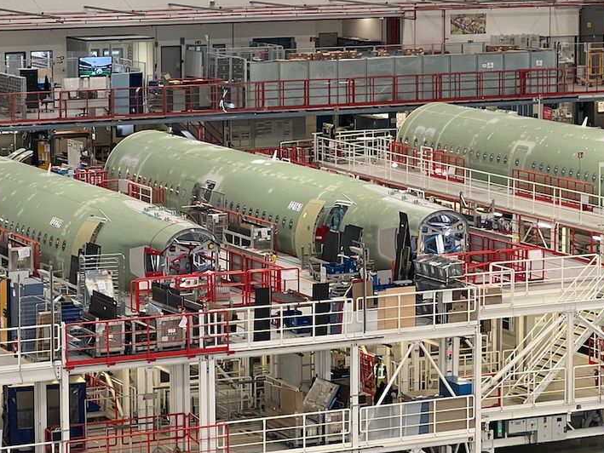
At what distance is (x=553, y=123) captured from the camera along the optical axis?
6803cm

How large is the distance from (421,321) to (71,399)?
27.7 ft

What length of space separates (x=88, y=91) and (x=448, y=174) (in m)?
15.7

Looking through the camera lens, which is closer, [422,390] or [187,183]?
[422,390]

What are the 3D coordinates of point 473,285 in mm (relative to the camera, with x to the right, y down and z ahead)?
(4091, 1415, 47056)

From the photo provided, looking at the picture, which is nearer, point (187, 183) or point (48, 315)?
point (48, 315)

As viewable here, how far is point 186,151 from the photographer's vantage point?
63.5m

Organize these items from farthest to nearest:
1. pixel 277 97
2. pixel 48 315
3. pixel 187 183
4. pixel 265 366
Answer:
pixel 277 97 → pixel 187 183 → pixel 265 366 → pixel 48 315

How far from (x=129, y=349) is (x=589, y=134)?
2676 centimetres

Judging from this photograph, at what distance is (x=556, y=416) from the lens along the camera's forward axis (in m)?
49.2

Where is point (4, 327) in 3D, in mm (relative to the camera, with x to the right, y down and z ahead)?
(-6577, 2232, 43826)

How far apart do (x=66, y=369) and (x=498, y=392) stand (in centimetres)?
1203

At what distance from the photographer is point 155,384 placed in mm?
46729

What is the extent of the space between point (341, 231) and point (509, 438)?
8.00 metres

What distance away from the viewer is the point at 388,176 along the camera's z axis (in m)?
68.5

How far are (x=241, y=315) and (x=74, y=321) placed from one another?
13.7 ft

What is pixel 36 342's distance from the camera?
42876mm

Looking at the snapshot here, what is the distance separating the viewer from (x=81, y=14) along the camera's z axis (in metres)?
79.7

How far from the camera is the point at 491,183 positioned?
67799 mm

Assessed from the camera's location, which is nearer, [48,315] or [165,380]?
[48,315]

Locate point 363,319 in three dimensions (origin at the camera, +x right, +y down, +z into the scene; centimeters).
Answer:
(140, 214, 4516)

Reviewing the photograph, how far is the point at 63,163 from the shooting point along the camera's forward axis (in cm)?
7799

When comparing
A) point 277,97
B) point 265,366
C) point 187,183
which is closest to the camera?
point 265,366
